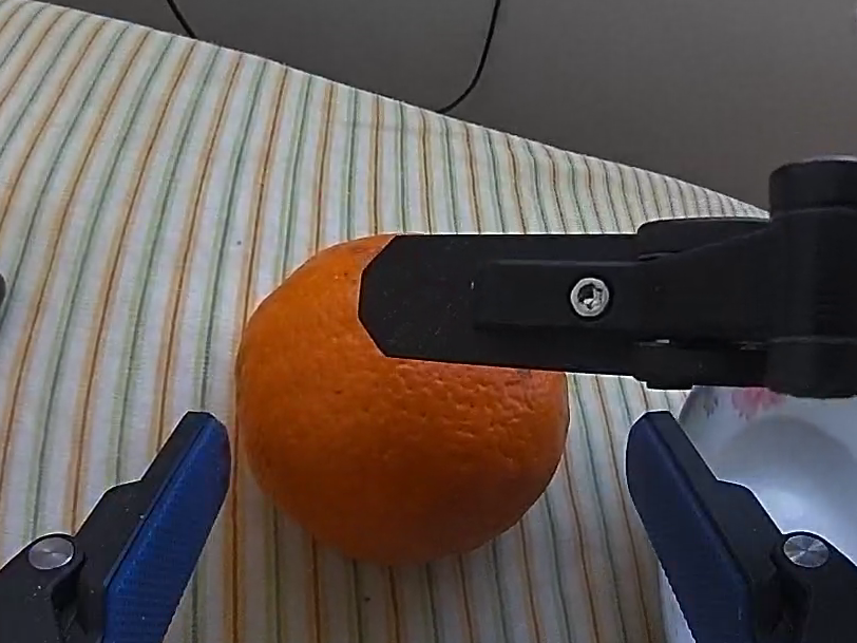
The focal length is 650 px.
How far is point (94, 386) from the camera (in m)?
0.140
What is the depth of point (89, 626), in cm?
6.3
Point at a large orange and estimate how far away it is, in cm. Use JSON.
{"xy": [391, 459], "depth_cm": 11.0}
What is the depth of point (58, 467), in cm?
12.5
